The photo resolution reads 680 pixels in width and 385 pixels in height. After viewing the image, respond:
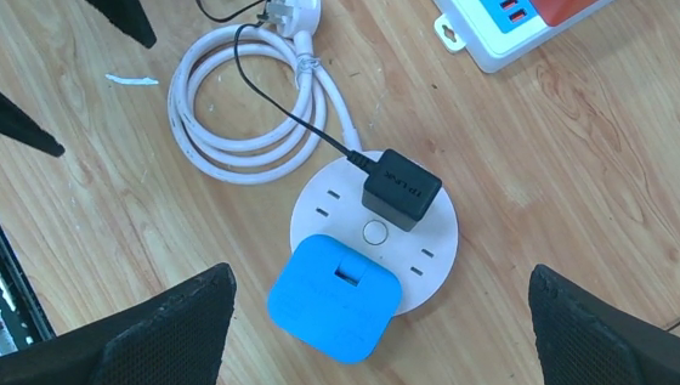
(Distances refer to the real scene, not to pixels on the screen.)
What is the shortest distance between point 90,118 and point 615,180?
35.2 cm

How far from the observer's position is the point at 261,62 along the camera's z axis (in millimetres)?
363

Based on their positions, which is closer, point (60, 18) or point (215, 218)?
point (215, 218)

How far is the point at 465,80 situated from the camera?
1.175ft

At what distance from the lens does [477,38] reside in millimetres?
334

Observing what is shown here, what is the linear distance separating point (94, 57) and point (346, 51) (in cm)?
16.6

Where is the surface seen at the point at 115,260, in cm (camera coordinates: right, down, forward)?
(-13.7, 4.2, 34.0)

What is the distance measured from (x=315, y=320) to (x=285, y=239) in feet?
0.23

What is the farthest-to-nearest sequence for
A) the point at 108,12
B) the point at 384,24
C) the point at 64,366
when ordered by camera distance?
the point at 384,24 → the point at 108,12 → the point at 64,366

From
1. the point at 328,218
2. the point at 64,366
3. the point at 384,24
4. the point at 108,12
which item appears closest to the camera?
the point at 64,366

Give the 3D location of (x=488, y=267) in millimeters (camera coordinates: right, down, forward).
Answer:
(98, 50, 334)

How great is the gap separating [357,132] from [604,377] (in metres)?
0.26

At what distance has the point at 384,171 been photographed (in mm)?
269

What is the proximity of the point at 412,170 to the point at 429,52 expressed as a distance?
130 millimetres

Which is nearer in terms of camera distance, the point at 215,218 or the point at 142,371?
the point at 142,371

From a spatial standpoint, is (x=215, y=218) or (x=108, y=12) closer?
(x=108, y=12)

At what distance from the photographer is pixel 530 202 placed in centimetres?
34.1

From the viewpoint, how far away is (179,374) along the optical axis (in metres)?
0.12

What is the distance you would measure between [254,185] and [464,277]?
0.15m

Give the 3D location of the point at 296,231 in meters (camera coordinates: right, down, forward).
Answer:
(-0.024, 0.023, 0.312)

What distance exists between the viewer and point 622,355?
0.264 ft

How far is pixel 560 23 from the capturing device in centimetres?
32.8

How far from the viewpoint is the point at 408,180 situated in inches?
10.51
